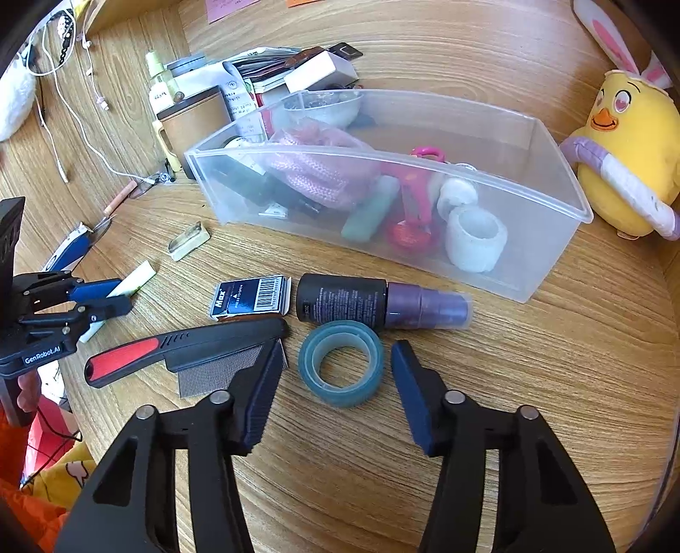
Prompt: Say which is nearer to the lens: the spot at pixel (142, 102) or the spot at pixel (541, 317).
Response: the spot at pixel (541, 317)

Prompt: What's the z-distance of the spot at pixel (418, 497) from the camera in mm?
Response: 82 millimeters

Prompt: Okay, the spot at pixel (381, 307) versus the spot at pixel (140, 110): which one's closer to the camera?
Response: the spot at pixel (381, 307)

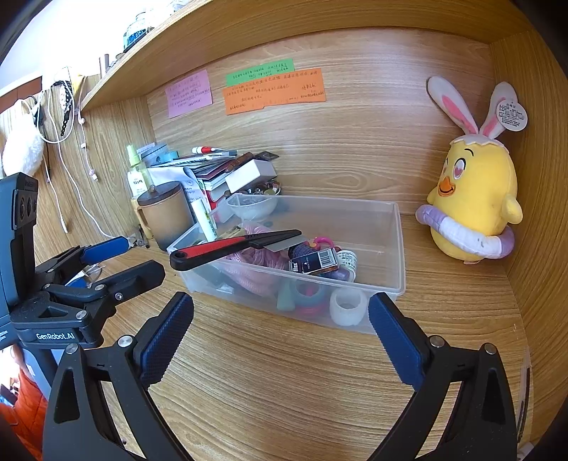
Prompt: Say which is nearer to the lens: the spot at pixel (318, 239) or the spot at pixel (147, 105).
Response: the spot at pixel (318, 239)

Prompt: What's the z-distance of the spot at pixel (221, 255) from the camera in mm?
Response: 216 millimeters

